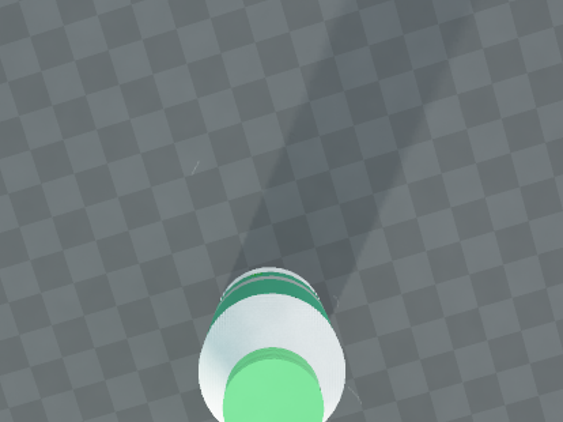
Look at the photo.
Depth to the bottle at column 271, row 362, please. I'd say 184 millimeters.
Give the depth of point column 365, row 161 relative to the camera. Looks like 298 millimeters.
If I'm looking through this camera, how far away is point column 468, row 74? I'd say 297 millimeters.
